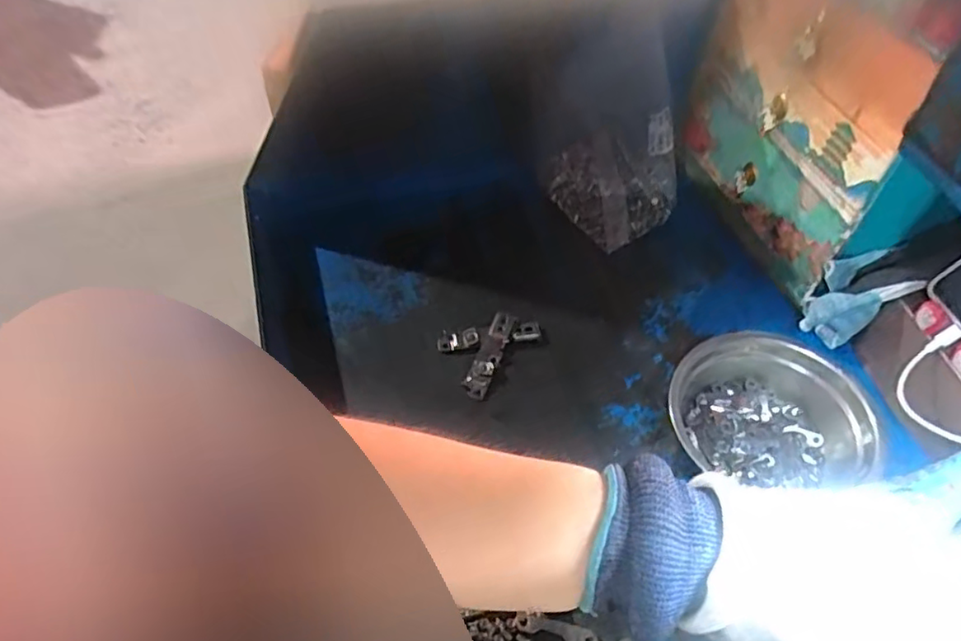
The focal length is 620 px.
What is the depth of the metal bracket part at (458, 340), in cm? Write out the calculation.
Edge pixels: (436, 344), (480, 337)
Physical span ≈ 3.8 cm
Span in pixels = sqrt((480 - 436)^2 + (344 - 337)^2) = 45 px
Depth = focal length * physical span / span in pixels = 620 * 3.8 / 45 = 52.4 cm
